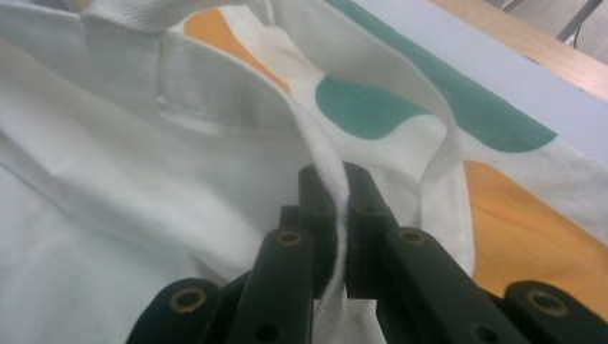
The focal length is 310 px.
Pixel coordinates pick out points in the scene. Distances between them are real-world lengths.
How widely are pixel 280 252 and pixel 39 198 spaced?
17.4cm

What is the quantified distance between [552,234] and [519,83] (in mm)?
180

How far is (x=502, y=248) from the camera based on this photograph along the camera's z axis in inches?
5.63

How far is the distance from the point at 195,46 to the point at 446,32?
0.895 ft

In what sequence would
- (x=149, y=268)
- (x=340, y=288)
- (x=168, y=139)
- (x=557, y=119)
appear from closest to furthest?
(x=340, y=288) → (x=149, y=268) → (x=168, y=139) → (x=557, y=119)

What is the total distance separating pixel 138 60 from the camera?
127 mm

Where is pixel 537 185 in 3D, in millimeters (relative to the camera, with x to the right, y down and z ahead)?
(123, 7, 163)

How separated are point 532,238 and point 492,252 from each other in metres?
0.026

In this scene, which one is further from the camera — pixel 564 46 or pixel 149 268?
pixel 564 46

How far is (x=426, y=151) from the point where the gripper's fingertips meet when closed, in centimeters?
8.9

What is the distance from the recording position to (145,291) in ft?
0.462

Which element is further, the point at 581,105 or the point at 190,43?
the point at 581,105

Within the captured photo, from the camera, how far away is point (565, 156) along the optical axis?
0.164m

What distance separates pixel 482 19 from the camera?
36.0 cm

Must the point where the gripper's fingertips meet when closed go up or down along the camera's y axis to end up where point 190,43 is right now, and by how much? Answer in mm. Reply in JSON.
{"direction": "up", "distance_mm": 60}

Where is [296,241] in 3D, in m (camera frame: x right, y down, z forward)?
(-0.002, 0.016, 0.071)

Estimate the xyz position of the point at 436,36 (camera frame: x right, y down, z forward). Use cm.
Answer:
(13.0, -13.2, 30.4)

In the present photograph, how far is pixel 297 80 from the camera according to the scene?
201 mm

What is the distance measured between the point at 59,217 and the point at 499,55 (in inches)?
14.63

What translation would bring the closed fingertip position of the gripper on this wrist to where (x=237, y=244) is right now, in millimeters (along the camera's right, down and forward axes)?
(-35, 22, 12)

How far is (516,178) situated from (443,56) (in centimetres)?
16.5

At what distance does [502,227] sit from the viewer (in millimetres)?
153

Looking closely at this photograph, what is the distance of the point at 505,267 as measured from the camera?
13.7cm

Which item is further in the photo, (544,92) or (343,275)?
(544,92)

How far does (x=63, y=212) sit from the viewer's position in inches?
6.59

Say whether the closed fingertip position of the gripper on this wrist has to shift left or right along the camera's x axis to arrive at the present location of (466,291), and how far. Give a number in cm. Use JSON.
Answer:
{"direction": "right", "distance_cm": 2.0}

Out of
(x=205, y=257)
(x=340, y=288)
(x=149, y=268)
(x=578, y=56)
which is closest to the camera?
(x=340, y=288)
